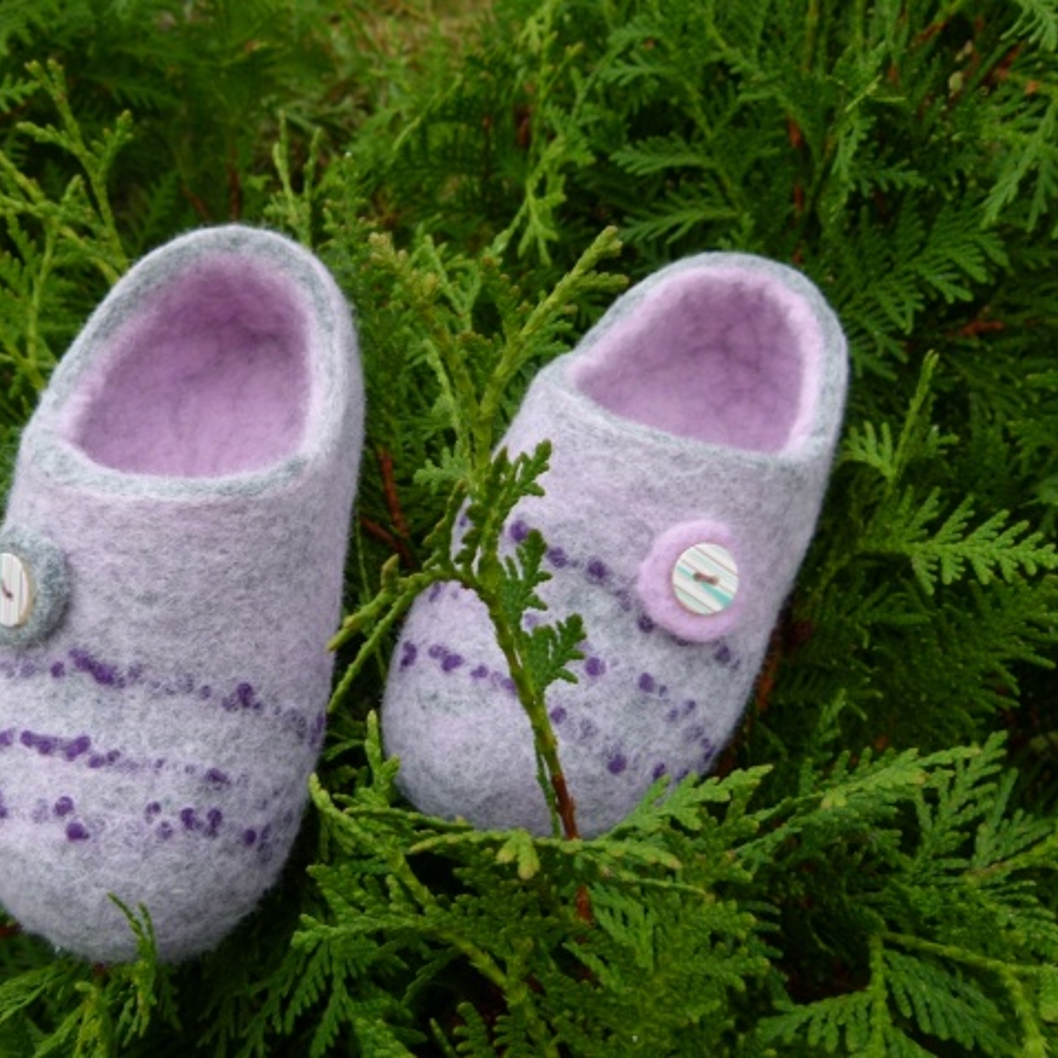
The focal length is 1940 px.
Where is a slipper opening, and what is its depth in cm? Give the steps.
Position in the image: (202, 377)
Edges: (91, 459), (299, 299)
Size in the image = sqrt((299 - 91)^2 + (459 - 299)^2) = 262 px
Physical size ≈ 7.0 cm
Distance = focal length * physical size / size in the image = 1940 * 7.0 / 262 = 51.8 cm
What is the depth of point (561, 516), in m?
0.470
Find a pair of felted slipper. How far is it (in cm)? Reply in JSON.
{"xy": [249, 578], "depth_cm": 45.4}
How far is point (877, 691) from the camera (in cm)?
48.2
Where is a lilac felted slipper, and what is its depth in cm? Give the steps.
Position in the image: (162, 600)
Edges: (89, 952), (249, 229)
Size in the image = sqrt((249 - 89)^2 + (952 - 229)^2) = 740 px
Physical size ≈ 17.3 cm
Distance = focal length * physical size / size in the image = 1940 * 17.3 / 740 = 45.4 cm
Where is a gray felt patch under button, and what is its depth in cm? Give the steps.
Position in the image: (25, 587)
Edges: (23, 645), (27, 530)
Size in the image = sqrt((27 - 23)^2 + (645 - 530)^2) = 115 px
Physical size ≈ 2.7 cm
Distance = focal length * physical size / size in the image = 1940 * 2.7 / 115 = 45.5 cm
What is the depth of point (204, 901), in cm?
45.1
